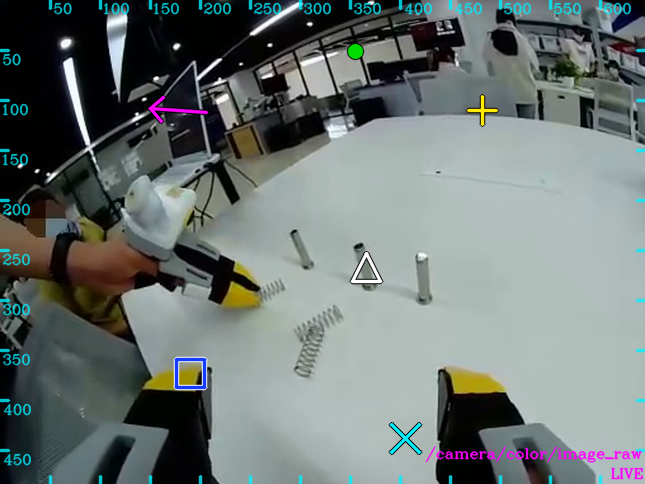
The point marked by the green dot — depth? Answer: Around 193.9 inches
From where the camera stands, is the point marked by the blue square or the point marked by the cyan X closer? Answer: The point marked by the blue square
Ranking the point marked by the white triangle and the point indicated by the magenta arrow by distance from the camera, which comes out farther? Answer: The point indicated by the magenta arrow
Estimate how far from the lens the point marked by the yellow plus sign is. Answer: Around 36.4 inches
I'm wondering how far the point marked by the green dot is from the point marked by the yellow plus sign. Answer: Around 214.7 inches
